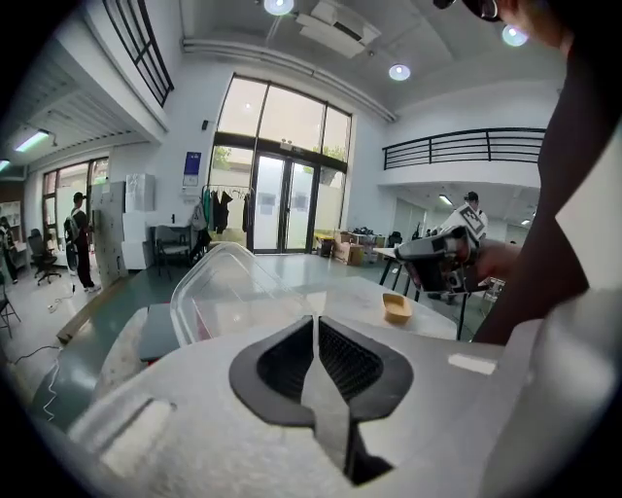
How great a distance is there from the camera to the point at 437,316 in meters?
0.529

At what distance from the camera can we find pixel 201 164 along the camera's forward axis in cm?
224.3

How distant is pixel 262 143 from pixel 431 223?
7255mm

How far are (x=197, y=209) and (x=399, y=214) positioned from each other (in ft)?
20.154

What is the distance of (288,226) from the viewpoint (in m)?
3.669

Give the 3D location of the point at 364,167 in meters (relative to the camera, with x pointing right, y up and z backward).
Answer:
(1.560, 2.328, -3.974)

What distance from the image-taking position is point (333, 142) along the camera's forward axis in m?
3.664

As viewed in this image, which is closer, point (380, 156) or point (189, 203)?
point (189, 203)

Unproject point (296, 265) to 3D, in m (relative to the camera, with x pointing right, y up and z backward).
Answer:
(-0.353, -0.438, -3.187)

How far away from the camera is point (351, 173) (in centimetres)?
382.4

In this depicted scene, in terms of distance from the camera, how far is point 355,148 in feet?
12.085

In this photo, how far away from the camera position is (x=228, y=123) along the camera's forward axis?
2393mm

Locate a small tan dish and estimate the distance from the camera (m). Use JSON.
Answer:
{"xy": [397, 307], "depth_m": 0.594}

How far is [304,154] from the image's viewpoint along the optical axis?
3357 mm

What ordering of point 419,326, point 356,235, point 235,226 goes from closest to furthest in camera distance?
point 419,326 < point 235,226 < point 356,235

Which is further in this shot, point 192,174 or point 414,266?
point 192,174

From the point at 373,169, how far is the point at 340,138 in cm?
139.3

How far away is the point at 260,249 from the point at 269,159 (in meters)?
2.177
